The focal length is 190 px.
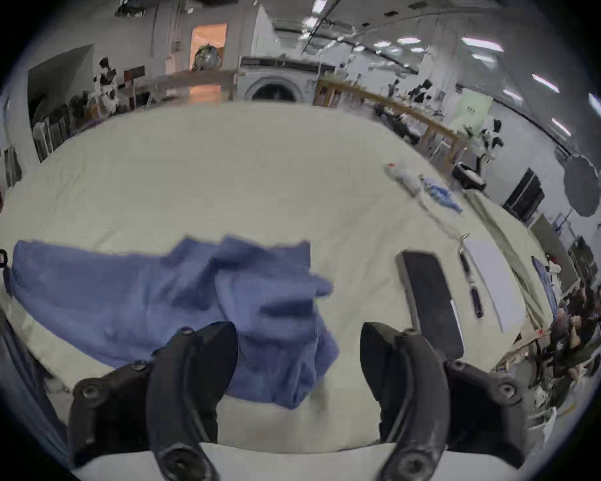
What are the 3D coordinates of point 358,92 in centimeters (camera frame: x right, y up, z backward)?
(45.7, 116.6, -113.0)

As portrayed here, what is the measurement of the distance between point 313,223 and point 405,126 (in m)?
4.284

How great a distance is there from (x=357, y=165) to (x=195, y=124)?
51.1cm

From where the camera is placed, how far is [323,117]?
0.690 metres

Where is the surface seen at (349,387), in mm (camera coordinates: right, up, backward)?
(45, -134, -134)

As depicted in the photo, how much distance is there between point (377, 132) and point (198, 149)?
29.45 inches

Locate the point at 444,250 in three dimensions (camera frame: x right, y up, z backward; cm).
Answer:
(25.2, -1.7, -26.7)

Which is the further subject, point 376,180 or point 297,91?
point 297,91

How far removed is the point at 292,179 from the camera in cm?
32.0

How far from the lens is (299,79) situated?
3.414 ft

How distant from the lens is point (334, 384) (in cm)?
13.5

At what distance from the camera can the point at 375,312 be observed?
0.612 ft

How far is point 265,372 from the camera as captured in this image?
0.410 ft

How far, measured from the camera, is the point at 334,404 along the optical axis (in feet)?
0.401

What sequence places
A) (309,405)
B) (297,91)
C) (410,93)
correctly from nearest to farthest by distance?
1. (309,405)
2. (297,91)
3. (410,93)

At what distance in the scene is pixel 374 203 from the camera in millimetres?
314

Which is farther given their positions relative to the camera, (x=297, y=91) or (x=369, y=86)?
(x=369, y=86)

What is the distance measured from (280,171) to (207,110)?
1.967 ft

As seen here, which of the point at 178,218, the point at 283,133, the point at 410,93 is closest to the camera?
the point at 178,218

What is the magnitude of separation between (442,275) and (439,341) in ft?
0.338

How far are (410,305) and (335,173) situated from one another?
27.8cm

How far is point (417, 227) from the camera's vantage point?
29.5cm

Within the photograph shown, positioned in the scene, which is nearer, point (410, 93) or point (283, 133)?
point (283, 133)
